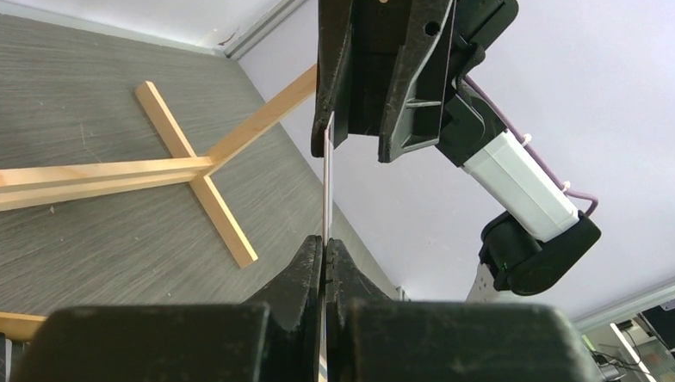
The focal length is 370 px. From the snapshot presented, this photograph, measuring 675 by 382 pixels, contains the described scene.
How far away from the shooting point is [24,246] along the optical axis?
0.873 ft

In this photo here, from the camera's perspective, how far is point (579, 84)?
79.0cm

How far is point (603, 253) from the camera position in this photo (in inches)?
33.70

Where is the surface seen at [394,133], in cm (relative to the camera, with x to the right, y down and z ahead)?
(2.5, -2.6, 16.8)

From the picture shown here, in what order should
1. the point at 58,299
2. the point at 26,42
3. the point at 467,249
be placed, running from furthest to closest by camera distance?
the point at 467,249 > the point at 26,42 > the point at 58,299

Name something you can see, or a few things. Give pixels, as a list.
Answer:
- card [326,179]

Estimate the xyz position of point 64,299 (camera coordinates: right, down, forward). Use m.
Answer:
(-0.205, 0.081, 0.269)

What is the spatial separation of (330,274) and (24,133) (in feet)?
1.166

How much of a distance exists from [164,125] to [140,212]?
145mm

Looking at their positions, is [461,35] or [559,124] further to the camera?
[559,124]

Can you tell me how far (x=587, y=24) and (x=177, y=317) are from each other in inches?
37.91

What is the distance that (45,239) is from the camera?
281 millimetres

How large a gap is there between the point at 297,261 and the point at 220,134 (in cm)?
54.6

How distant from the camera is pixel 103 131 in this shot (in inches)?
15.59

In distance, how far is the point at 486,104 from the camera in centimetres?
32.6

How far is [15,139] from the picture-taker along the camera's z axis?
1.004ft

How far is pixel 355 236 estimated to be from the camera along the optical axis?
3.002ft

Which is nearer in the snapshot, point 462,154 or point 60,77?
point 462,154
